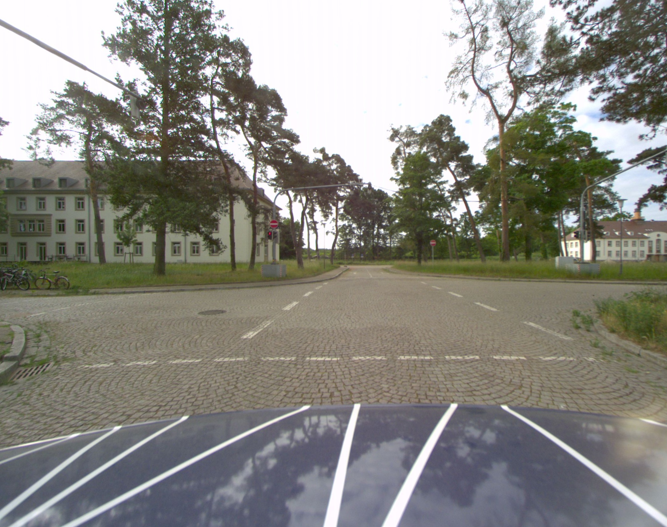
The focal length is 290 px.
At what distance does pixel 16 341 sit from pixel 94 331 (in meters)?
1.23

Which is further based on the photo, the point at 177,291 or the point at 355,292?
the point at 177,291

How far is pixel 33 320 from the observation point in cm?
923

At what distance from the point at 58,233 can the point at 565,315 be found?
6351 centimetres

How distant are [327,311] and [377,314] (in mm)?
1640

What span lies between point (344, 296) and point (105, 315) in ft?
26.2

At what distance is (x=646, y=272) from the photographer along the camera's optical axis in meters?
17.9

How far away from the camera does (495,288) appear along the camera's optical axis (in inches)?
590

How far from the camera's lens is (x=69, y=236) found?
47930 millimetres

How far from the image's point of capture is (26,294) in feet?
49.6

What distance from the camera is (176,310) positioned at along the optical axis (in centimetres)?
984

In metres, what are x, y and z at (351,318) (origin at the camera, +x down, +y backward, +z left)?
(1.52, -7.93, -0.55)

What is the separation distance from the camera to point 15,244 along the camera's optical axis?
4888cm

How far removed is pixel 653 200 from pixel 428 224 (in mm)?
23439

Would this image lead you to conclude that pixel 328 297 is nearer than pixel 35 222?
Yes

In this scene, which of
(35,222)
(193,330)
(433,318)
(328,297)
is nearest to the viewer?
(193,330)

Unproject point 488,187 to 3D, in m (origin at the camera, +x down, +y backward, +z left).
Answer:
(-6.71, -23.95, -13.72)

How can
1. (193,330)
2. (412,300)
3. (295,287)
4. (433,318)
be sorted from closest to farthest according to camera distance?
(193,330), (433,318), (412,300), (295,287)

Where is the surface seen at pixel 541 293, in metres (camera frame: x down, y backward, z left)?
(1.40, -12.70, -9.92)

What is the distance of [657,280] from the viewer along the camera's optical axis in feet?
54.9

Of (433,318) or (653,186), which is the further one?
(653,186)

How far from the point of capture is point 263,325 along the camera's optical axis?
24.1 feet

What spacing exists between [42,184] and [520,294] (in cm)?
6765
